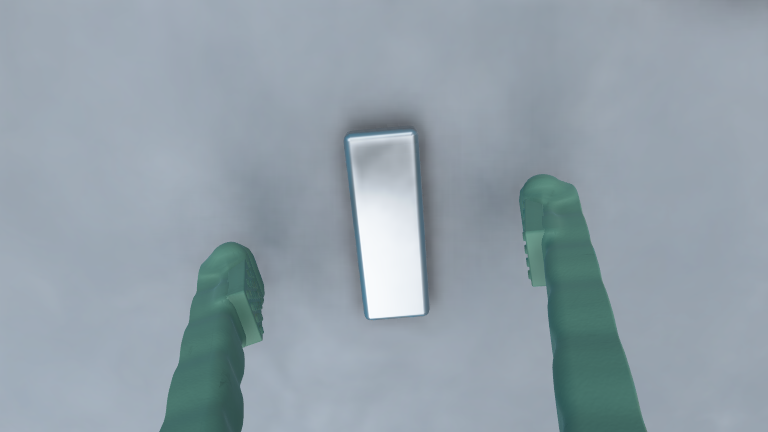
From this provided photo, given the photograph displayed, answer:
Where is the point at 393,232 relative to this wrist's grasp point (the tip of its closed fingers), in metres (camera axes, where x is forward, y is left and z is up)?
(0.010, -0.003, 0.002)

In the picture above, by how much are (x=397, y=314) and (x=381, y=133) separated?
0.076 m

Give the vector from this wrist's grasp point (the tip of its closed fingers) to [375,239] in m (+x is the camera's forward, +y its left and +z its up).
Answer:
(0.011, 0.005, -0.001)

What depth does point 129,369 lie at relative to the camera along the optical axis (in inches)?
8.53

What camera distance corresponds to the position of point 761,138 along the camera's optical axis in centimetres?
18.1

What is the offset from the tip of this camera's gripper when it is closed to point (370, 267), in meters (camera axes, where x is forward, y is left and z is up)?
(0.015, 0.007, -0.012)

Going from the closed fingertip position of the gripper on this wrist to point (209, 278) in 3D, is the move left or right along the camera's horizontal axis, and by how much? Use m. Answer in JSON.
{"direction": "left", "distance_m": 0.059}

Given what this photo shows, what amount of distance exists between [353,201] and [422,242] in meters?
0.032

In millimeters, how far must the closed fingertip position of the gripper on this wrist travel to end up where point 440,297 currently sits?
48

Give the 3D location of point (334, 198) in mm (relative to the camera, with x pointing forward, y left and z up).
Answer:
(189, 20, 7)

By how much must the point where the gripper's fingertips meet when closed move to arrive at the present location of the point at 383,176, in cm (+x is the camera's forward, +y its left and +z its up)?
(0.2, 0.1, 2.3)

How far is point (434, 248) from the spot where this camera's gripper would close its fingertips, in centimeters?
3.1

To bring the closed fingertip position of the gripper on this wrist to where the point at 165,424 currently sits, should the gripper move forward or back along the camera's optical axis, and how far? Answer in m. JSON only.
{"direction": "back", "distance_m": 0.082}

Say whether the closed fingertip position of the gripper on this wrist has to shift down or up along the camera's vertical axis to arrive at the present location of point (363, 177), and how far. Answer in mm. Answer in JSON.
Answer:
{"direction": "up", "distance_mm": 23}

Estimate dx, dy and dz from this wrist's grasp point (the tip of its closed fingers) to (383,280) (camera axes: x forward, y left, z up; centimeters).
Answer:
(1.7, 0.1, -1.8)

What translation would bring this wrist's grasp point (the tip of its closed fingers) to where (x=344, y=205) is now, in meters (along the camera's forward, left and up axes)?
(0.017, 0.017, 0.013)

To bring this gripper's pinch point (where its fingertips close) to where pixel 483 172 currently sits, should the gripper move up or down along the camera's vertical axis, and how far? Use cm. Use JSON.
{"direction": "up", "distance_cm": 2.6}

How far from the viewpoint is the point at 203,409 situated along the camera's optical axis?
9.3cm

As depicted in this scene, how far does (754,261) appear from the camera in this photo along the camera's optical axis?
0.199 meters

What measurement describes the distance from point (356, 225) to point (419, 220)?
0.025 meters
